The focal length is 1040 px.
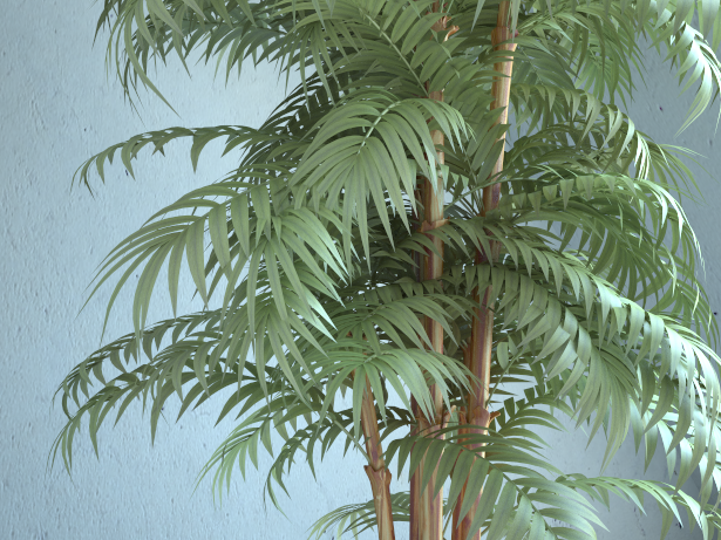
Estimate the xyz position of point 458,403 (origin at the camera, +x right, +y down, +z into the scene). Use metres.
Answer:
(0.13, 0.17, 1.36)

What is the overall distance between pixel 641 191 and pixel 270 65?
1.33 m

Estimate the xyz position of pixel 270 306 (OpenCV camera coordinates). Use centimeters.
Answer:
(-9, 4, 102)

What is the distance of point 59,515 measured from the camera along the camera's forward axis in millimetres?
2167

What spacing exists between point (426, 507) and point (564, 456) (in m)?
1.64

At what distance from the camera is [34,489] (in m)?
2.14

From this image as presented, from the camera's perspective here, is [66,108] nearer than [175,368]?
No

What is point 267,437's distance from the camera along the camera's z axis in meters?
1.62

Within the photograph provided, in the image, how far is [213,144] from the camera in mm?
2337

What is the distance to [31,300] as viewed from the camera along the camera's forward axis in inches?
83.9

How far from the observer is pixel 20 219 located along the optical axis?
212cm

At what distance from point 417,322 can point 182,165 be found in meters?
1.28

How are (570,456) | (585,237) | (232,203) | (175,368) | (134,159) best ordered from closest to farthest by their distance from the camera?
(232,203) < (175,368) < (585,237) < (134,159) < (570,456)

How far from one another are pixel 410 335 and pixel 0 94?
4.36 feet

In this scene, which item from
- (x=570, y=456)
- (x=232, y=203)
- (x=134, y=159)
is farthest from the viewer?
(x=570, y=456)

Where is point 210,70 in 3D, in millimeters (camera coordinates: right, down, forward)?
(-340, -451, 2330)

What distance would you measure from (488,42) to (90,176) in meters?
1.09

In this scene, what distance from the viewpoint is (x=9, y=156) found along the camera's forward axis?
210 centimetres

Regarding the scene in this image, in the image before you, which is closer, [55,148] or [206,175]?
[55,148]

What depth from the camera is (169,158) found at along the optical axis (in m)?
2.28

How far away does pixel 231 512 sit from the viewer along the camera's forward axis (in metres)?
2.37

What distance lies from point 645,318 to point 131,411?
1365mm

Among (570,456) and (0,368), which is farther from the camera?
(570,456)
